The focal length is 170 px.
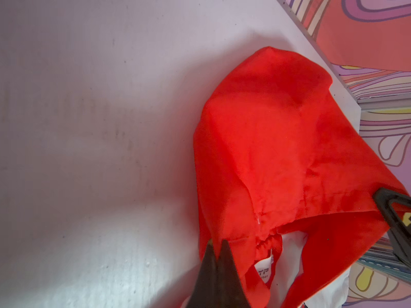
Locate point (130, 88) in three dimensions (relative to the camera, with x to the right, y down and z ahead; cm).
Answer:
(-4.2, -3.5, 9.9)

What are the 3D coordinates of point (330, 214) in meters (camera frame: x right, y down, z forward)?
(0.156, 0.071, 0.207)

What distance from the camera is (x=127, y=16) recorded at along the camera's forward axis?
9.5 cm

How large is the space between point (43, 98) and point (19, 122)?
12mm

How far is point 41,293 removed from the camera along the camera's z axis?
0.083m

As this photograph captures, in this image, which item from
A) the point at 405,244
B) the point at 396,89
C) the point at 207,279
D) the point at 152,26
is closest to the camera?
the point at 207,279

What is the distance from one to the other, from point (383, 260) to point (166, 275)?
532 millimetres

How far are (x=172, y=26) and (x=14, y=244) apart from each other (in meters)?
0.131

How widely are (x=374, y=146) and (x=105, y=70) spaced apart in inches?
29.06

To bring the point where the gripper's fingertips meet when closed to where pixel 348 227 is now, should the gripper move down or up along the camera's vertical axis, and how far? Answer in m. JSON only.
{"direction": "down", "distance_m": 0.031}

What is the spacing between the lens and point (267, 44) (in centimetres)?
17.7

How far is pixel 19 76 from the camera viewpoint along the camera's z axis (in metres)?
0.073

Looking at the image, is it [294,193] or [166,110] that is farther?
[294,193]

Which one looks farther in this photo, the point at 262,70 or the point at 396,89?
the point at 396,89

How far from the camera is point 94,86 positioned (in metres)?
0.089

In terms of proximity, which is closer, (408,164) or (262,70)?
(262,70)

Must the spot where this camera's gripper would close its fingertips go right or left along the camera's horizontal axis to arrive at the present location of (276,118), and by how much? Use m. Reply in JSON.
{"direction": "right", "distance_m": 0.060}

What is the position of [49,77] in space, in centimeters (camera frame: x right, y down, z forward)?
(-6.8, -3.1, 7.8)

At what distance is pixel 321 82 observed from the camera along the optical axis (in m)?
0.172

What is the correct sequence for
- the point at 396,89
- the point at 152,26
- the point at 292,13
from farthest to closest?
the point at 396,89
the point at 292,13
the point at 152,26

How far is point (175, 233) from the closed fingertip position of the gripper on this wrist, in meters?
0.039

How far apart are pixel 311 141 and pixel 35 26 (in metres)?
0.223

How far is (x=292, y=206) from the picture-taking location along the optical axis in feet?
0.608

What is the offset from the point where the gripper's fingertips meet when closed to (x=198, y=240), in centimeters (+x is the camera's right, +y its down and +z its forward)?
(-1.0, 1.5, 4.3)

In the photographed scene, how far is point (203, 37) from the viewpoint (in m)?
0.126

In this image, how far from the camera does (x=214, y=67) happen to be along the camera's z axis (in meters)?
0.135

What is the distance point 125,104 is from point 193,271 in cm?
12.4
